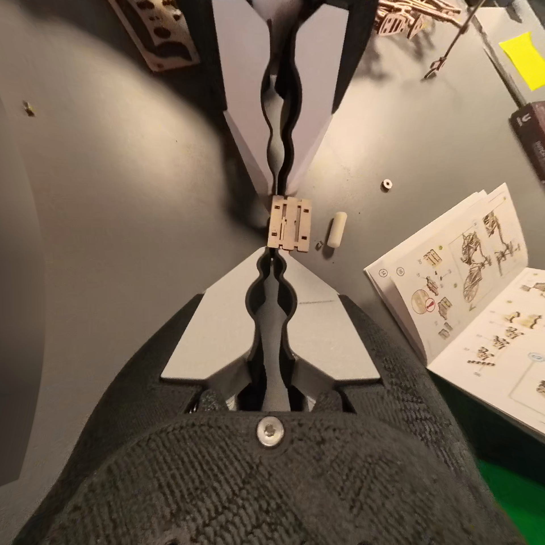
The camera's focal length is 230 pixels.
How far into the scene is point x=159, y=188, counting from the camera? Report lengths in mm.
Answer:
154 millimeters or so.
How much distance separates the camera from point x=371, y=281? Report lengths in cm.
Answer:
About 18.0 centimeters.
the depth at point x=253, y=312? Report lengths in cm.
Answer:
Its depth is about 10.5 centimeters.
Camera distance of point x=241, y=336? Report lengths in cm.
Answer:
7.7 centimeters.
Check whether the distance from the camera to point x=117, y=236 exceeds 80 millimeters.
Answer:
Yes.
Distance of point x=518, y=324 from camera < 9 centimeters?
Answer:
No.
